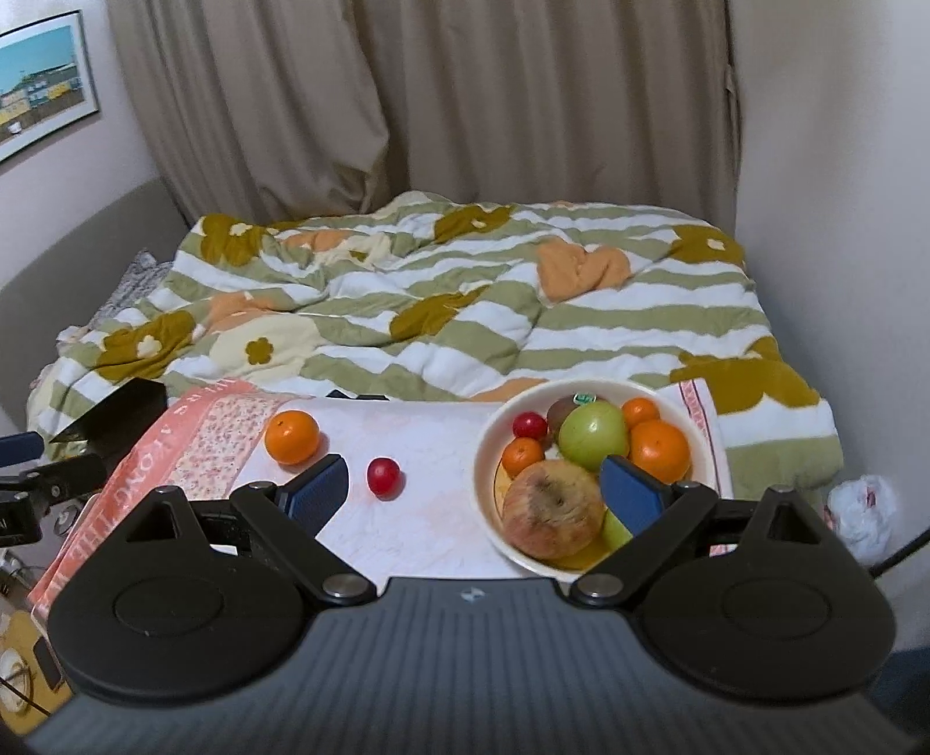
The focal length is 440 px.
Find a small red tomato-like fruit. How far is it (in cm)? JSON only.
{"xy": [382, 470], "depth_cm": 36.4}
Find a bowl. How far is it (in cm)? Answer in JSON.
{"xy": [482, 504], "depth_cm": 32.0}
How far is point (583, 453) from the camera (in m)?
0.300
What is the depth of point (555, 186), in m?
1.341
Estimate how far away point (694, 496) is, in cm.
8.4
